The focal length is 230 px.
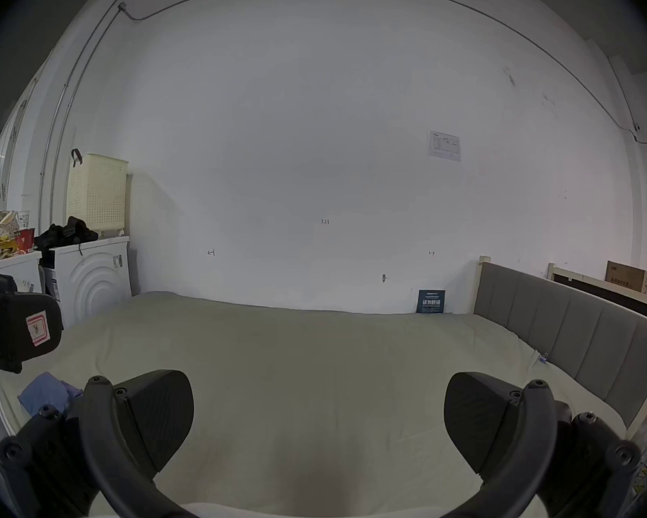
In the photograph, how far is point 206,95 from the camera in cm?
105.4

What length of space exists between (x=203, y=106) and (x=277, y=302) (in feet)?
4.239

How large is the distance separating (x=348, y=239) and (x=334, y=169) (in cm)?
37.9

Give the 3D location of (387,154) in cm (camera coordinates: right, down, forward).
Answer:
(34.8, -56.5, 110.8)

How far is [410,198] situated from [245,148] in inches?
37.12

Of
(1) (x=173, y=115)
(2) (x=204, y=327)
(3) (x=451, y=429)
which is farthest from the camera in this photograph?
(1) (x=173, y=115)

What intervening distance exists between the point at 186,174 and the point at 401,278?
4.563 feet

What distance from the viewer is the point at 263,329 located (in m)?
0.892

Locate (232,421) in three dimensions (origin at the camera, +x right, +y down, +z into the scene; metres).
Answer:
(-0.206, 0.366, 0.396)

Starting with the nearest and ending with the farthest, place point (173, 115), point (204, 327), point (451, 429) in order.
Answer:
point (451, 429), point (204, 327), point (173, 115)

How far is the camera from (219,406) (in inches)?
17.11

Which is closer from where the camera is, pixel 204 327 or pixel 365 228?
pixel 204 327

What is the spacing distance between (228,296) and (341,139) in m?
1.078

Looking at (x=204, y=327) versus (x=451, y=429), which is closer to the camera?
(x=451, y=429)

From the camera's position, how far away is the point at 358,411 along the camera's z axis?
1.531 ft

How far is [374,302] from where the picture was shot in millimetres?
1219

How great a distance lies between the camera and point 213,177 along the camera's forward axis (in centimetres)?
113.3

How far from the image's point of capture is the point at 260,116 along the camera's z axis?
1082mm

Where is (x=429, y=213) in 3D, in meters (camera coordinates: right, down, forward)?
(0.585, -0.252, 1.149)

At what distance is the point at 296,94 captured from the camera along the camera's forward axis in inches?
41.77

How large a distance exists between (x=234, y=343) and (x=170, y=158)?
1.186 metres

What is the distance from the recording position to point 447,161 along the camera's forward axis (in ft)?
3.621

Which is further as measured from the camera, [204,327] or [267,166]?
[267,166]
